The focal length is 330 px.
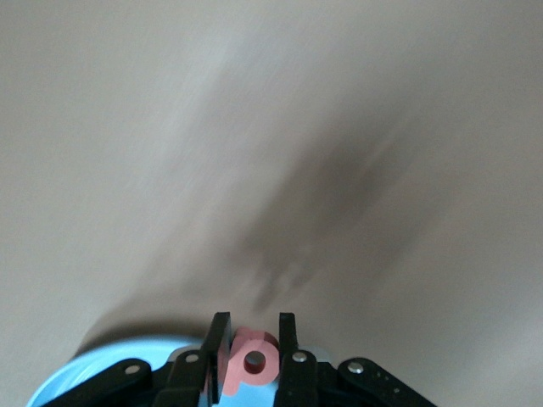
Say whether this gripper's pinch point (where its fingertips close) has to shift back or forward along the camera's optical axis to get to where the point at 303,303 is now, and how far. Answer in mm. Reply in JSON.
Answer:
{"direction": "forward", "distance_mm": 63}

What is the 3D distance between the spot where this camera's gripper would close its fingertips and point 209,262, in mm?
68

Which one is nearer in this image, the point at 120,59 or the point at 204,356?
the point at 204,356

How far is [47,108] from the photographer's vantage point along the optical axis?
192mm

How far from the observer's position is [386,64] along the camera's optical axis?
0.189m

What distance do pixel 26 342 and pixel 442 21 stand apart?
0.341 metres

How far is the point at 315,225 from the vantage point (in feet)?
0.701

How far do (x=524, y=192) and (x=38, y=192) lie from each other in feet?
1.014

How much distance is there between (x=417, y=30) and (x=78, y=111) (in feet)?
0.662

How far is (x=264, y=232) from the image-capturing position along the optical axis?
0.214 meters

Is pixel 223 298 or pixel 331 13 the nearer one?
pixel 331 13

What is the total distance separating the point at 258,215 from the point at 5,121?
6.33 inches

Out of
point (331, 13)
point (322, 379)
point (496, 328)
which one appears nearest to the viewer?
point (322, 379)

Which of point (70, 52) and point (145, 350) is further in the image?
point (145, 350)

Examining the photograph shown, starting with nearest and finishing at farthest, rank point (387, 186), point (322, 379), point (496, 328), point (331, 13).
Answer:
point (322, 379) → point (331, 13) → point (387, 186) → point (496, 328)

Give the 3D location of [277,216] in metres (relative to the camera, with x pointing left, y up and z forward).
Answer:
(-0.002, -0.006, 0.211)

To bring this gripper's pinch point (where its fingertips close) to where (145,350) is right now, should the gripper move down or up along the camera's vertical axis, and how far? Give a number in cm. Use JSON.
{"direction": "down", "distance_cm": 3.3}

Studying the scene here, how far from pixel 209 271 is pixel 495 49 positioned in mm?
220

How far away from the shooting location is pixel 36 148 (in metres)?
0.198

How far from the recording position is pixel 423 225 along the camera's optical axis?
0.703 feet

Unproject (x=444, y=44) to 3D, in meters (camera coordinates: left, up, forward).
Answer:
(-0.098, 0.093, 0.187)

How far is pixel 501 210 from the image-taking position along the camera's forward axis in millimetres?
212

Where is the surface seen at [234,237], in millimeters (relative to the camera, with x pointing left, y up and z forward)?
(26, -20, 214)

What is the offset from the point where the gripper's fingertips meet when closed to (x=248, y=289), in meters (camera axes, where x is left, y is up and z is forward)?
(0.007, 0.006, 0.060)

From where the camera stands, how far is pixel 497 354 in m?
0.239

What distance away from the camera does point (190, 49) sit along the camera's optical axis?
0.186 meters

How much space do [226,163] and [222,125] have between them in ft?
0.073
